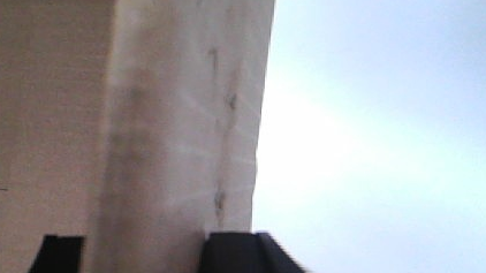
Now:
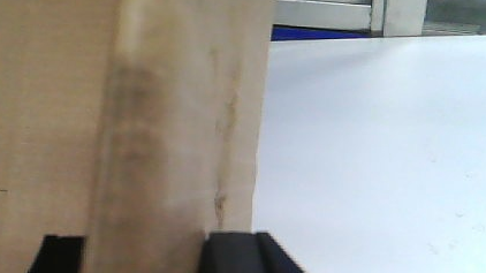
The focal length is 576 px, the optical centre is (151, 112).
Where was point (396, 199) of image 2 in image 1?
[395, 197]
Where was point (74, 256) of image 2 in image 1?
on the gripper
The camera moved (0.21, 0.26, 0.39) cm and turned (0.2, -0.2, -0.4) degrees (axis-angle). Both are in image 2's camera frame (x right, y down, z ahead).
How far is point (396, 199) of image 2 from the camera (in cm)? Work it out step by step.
Match in image 1: (395, 197)
Lens distortion: small
Without the rotation = (395, 197) rotated by (-0.2, 0.2, 0.4) degrees = (397, 201)
Shift in y = 201 - 199 = 2 px, too small to triangulate
Depth by eye ≈ 53.4 cm
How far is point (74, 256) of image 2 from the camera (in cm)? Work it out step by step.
Match in image 1: it moves with the camera, so can't triangulate
Depth by eye ≈ 9.9 cm
